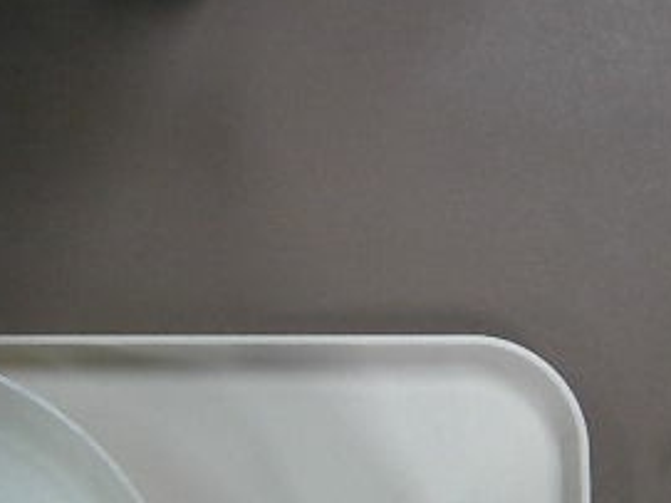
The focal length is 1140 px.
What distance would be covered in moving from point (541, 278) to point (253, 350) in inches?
3.67

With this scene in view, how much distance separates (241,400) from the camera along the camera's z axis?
1.157 feet

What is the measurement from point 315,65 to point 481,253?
8.1cm

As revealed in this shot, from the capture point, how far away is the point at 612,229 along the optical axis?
0.366 meters

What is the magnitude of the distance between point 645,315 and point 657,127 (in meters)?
0.061

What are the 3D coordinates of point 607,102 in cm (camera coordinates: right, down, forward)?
(8.7, -4.7, 37.5)

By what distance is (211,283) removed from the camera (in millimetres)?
362

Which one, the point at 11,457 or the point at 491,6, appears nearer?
the point at 11,457

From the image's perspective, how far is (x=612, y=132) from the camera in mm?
372

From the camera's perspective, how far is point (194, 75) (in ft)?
1.235

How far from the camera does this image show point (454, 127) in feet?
1.223

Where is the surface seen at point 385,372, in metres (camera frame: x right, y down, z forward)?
(0.015, 0.038, 0.354)

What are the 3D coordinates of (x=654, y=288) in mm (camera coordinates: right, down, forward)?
(101, 12, 362)

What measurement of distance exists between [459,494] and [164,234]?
0.123 metres

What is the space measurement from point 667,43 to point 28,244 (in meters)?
0.214

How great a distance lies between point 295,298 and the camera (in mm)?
361

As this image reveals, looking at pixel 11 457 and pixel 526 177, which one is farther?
pixel 526 177

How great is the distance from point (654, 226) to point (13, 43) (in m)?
0.213

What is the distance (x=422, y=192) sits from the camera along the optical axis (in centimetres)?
36.8

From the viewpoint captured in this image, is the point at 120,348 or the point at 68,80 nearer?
the point at 120,348

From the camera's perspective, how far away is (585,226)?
14.41 inches
